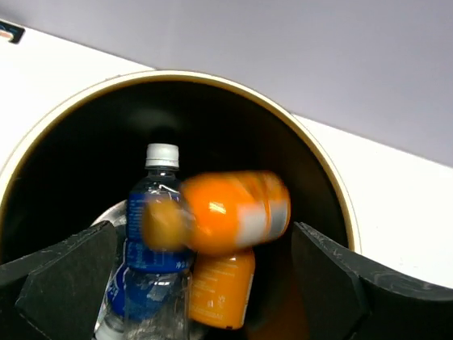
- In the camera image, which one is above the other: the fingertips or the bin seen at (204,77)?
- the bin seen at (204,77)
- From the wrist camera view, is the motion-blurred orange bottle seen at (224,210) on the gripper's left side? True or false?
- false
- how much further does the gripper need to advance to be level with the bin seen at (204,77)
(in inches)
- around 4.7 inches
